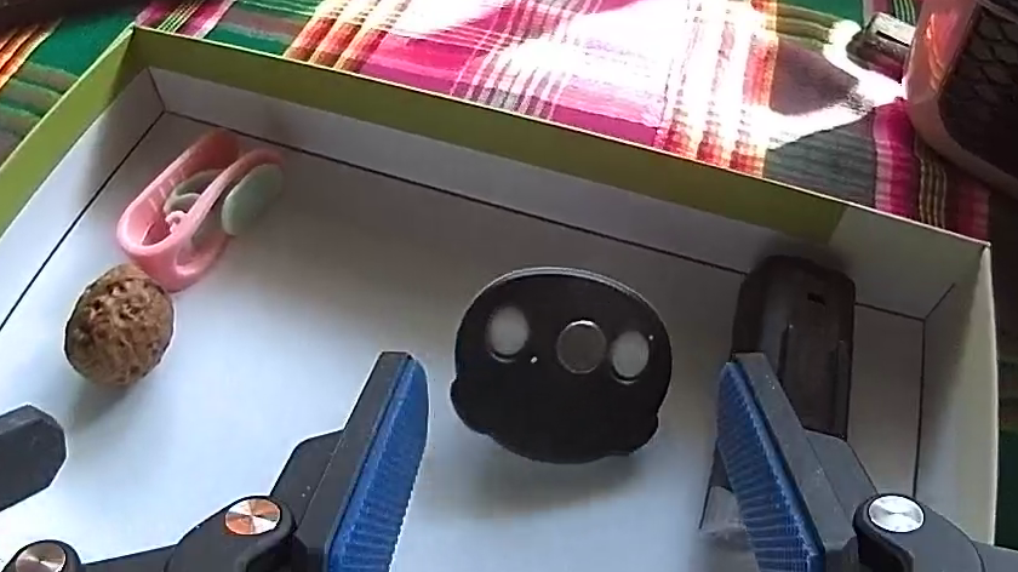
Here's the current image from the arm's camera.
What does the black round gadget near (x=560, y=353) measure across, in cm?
4.5 cm

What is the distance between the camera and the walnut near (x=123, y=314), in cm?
14.5 cm

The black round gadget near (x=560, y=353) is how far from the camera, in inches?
5.8 in

